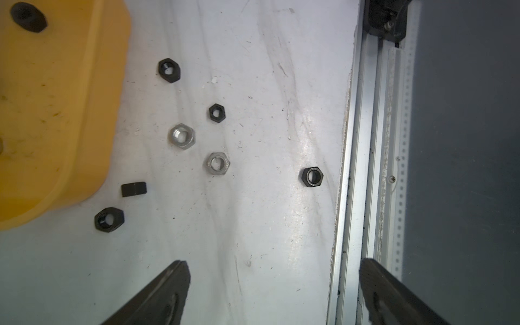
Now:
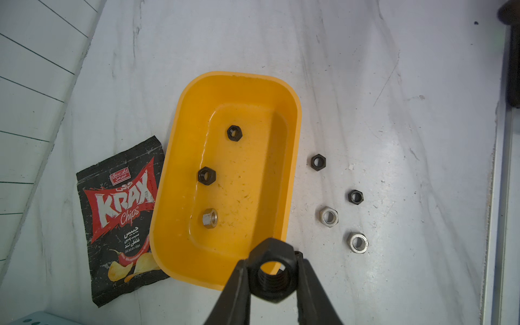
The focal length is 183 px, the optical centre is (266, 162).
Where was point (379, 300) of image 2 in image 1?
[244, 224]
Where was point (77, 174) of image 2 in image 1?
out of view
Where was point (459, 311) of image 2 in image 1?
[320, 221]
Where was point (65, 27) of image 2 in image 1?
out of view
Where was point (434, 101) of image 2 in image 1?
[302, 16]
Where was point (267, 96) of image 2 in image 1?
out of view
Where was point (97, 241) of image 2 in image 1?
out of view
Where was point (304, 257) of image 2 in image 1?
[151, 188]
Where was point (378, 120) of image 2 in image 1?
[246, 29]
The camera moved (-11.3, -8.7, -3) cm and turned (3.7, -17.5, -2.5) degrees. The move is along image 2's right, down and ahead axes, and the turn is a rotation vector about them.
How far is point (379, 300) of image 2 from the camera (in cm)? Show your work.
Same point in image 1: (244, 224)
Lens distortion: small, but non-square pixels can throw off triangulation
Depth ≈ 24.2 cm
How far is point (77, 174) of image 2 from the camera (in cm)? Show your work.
Same point in image 1: out of view, so can't triangulate
Depth ≈ 29.7 cm
